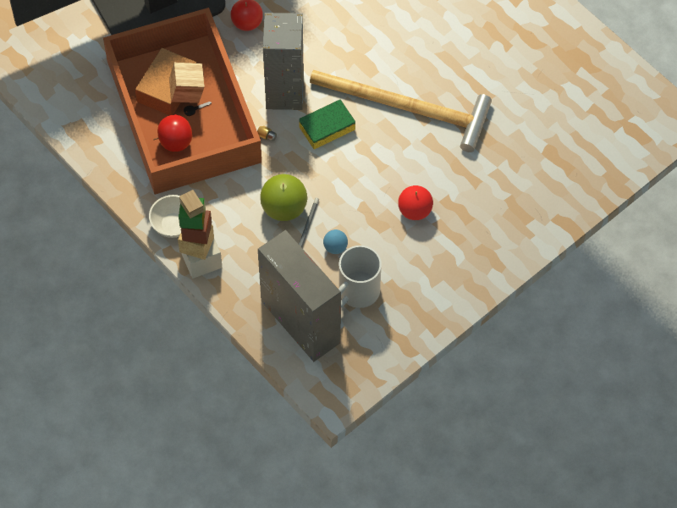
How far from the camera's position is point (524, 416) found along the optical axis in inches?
170.65

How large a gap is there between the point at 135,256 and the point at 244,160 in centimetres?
104.4

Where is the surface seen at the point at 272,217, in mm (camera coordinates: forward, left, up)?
(3470, 115, 64)

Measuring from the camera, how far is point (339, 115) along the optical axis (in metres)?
3.57

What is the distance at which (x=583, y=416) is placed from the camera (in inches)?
170.66

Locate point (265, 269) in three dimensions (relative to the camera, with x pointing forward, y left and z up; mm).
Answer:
(3292, 121, -26)

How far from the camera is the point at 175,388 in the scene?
4364 mm

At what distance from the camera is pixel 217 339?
4.42m

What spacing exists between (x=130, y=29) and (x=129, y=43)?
0.07m

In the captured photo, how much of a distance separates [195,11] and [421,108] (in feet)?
1.54

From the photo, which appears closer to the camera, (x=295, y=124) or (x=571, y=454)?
(x=295, y=124)

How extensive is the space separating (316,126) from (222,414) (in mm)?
987

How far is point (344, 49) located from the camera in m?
3.67

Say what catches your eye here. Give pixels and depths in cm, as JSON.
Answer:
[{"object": "plug", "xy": [266, 133], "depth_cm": 356.4}, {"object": "sponge", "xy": [327, 124], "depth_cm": 356.4}]

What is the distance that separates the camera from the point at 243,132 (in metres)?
3.58

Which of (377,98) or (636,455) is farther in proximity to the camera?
(636,455)

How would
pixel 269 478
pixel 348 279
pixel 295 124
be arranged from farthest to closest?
1. pixel 269 478
2. pixel 295 124
3. pixel 348 279

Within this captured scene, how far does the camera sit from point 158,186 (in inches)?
138.12
